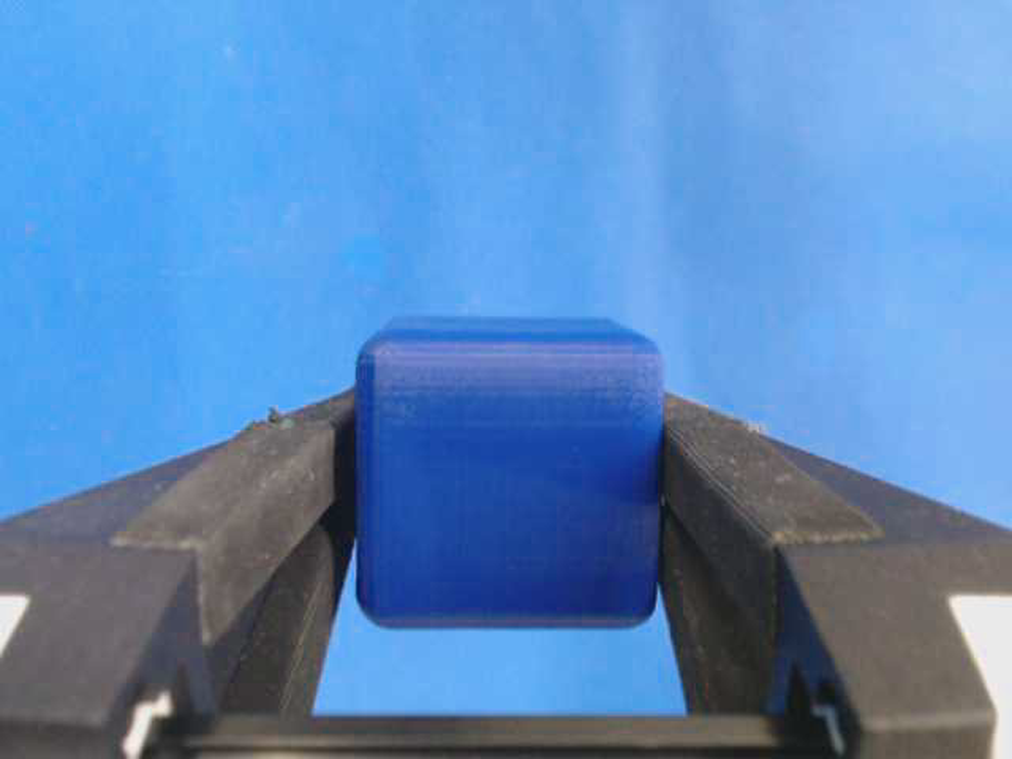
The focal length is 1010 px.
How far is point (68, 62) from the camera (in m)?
0.26
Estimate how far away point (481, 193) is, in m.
0.27
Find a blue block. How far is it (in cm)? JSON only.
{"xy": [508, 473], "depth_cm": 12.8}
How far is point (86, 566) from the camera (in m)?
0.09
